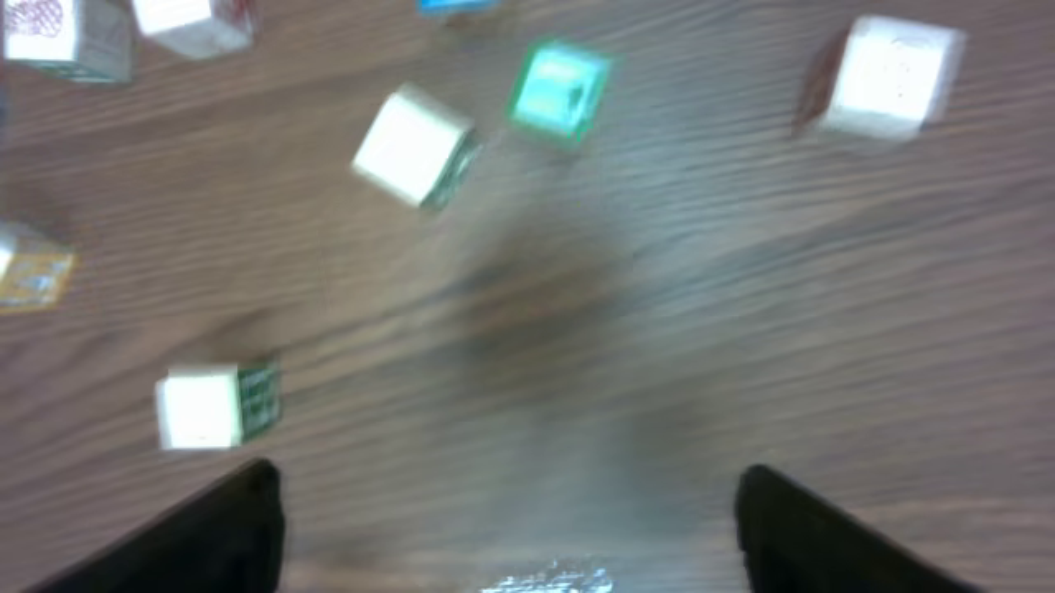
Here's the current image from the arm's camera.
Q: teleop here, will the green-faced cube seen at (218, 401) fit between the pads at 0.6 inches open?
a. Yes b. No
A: b.
